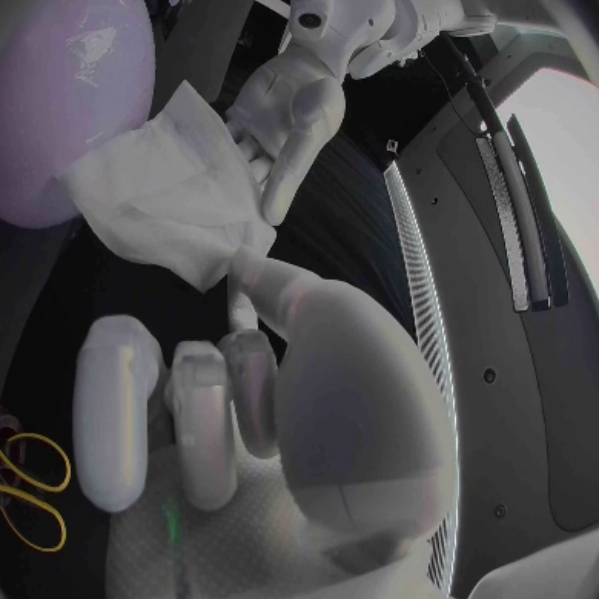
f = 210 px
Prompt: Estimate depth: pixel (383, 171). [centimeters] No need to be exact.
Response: About 265 cm from the camera.

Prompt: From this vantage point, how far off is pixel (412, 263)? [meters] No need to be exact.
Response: The depth is 1.73 m.

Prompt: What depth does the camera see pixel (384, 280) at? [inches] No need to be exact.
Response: 58 in.

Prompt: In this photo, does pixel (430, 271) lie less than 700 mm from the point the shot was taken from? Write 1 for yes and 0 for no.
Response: 0

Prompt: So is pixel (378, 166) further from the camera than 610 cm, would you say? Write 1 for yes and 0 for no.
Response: 0

